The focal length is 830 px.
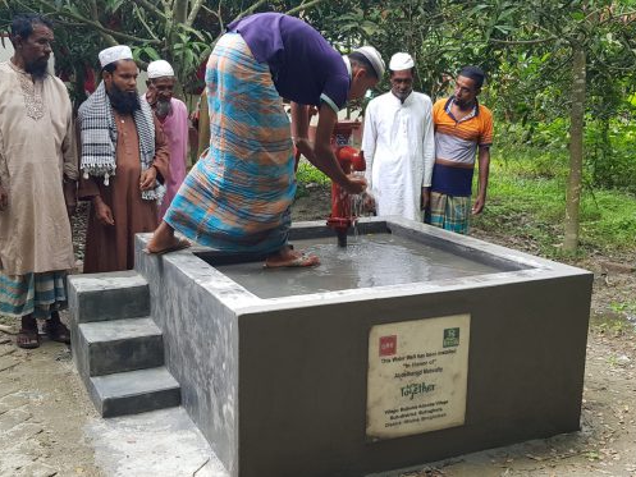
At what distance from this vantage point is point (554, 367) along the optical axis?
11.8 feet

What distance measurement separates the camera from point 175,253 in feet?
12.8

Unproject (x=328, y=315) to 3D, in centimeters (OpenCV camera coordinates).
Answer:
(4, 28, 306)

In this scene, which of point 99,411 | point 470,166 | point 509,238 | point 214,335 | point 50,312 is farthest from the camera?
point 509,238

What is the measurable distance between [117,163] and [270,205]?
136 centimetres

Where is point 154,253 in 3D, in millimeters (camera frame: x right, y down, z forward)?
(-779, 73, 3951)

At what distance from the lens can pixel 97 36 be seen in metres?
7.43

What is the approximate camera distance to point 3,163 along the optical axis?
14.6 feet

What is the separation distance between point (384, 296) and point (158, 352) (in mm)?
1428

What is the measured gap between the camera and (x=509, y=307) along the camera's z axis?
3.41 metres

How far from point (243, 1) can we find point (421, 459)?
4929mm

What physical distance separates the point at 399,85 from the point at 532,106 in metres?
2.64

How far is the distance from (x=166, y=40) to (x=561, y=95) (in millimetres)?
3727

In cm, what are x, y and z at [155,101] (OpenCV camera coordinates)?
(-102, -86, 523)

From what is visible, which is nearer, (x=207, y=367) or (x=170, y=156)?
(x=207, y=367)

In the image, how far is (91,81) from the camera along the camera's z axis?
8.11 meters

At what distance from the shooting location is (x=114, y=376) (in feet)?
13.0

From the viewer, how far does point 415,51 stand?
674 centimetres

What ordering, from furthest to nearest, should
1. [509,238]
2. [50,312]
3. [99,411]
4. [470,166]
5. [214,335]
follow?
[509,238], [470,166], [50,312], [99,411], [214,335]

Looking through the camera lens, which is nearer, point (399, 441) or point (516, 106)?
point (399, 441)

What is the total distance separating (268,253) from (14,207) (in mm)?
1467

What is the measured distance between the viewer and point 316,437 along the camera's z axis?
3143mm

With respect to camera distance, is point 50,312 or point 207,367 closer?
point 207,367
